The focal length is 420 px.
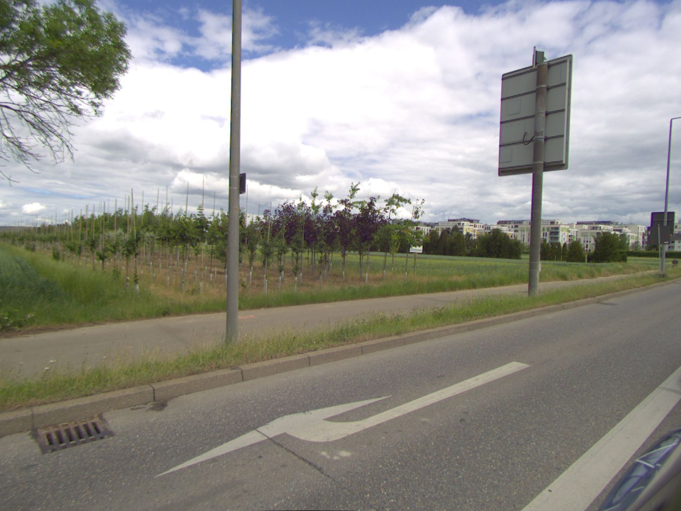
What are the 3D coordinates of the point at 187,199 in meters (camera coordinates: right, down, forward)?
(-6.49, -2.29, 17.43)

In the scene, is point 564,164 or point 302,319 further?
point 564,164

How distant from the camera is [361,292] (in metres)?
17.5

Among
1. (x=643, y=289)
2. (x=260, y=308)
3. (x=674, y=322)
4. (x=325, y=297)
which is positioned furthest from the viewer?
(x=643, y=289)

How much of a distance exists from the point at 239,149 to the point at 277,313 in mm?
6840

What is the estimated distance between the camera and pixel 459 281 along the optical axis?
906 inches

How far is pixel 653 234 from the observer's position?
24.8 meters

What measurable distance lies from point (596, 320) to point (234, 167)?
8.41 metres

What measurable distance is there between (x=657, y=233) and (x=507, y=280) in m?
8.02

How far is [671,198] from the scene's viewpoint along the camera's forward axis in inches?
1151

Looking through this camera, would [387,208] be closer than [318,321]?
No

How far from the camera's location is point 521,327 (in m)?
8.62

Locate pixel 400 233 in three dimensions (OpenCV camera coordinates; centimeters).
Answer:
(365, -130, 2637)

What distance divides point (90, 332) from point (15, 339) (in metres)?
1.32

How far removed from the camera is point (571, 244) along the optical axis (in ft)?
220

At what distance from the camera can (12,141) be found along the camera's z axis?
10.1 meters

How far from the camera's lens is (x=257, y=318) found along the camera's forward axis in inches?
445

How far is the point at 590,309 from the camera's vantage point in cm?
1171

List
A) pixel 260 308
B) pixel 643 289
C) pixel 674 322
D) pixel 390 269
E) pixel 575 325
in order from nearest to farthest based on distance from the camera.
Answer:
pixel 575 325 < pixel 674 322 < pixel 260 308 < pixel 643 289 < pixel 390 269

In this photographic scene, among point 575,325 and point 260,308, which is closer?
point 575,325

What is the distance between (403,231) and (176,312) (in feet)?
56.4

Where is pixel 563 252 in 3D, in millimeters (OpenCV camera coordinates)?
(38544, -567, 76373)

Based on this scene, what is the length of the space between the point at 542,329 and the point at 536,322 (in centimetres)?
88
